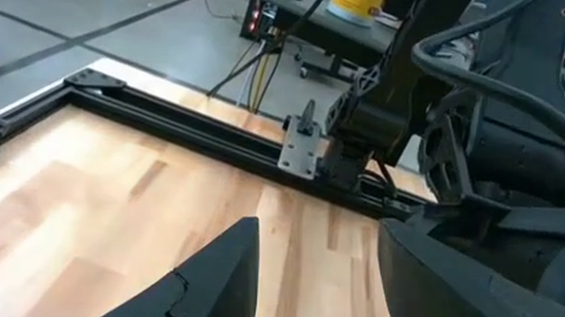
Work out which of the spot at pixel (4, 305) and the spot at pixel (455, 253) is closer to the camera. The spot at pixel (455, 253).
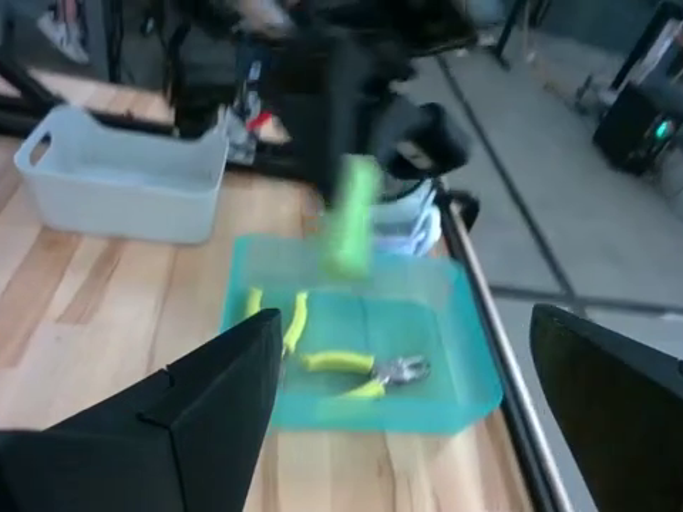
Work out which of the spot at pixel (586, 256) and the spot at pixel (343, 485) is closer to the camera. The spot at pixel (343, 485).
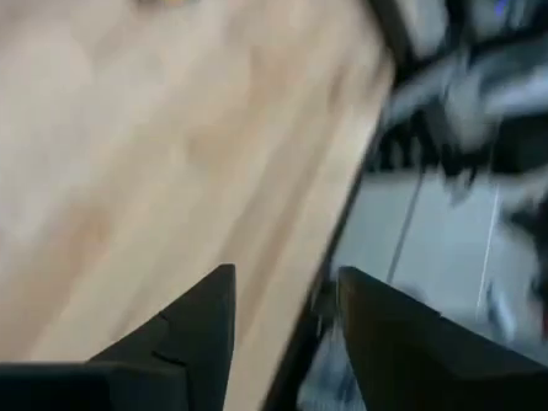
Work out which of the spot at pixel (40, 281) and the spot at pixel (217, 133) is closer to the camera. The spot at pixel (40, 281).
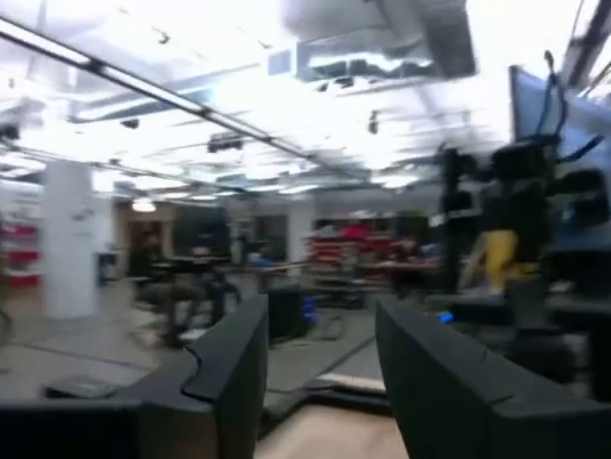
Work out which of the spot at pixel (319, 79) and the spot at pixel (332, 188) is closer to the camera. The spot at pixel (319, 79).
